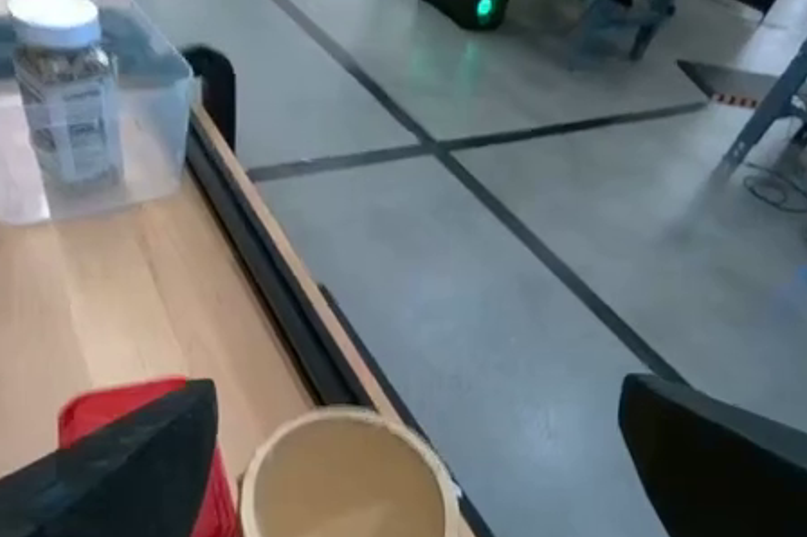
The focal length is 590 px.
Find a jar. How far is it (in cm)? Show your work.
Pixel: (63, 62)
Edge pixels: (20, 91), (115, 80)
Apparent span = sqrt((115 - 20)^2 + (91 - 80)^2) = 96 px
Real span: about 5.0 cm
Depth = focal length * real span / apparent span = 590 * 5.0 / 96 = 30.7 cm
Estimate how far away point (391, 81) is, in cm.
254.8
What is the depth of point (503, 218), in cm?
196.2
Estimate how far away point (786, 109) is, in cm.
248.3
